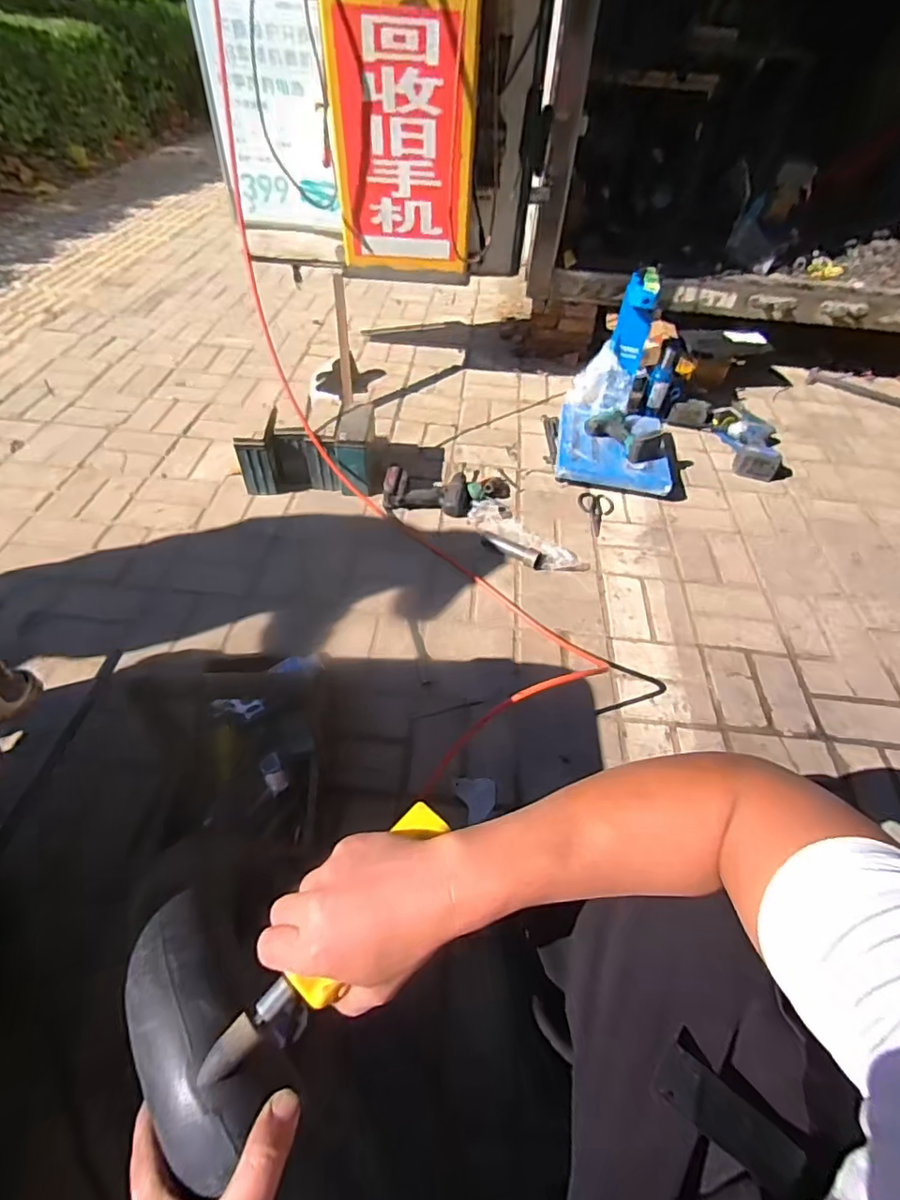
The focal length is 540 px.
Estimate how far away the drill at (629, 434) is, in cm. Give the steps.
Opposite edges: (585, 428), (663, 438)
True size ≈ 21.9 cm
Size in pixels = sqrt((663 - 585)^2 + (438 - 428)^2) = 79 px
Depth = focal length * true size / size in pixels = 540 * 21.9 / 79 = 149.7 cm
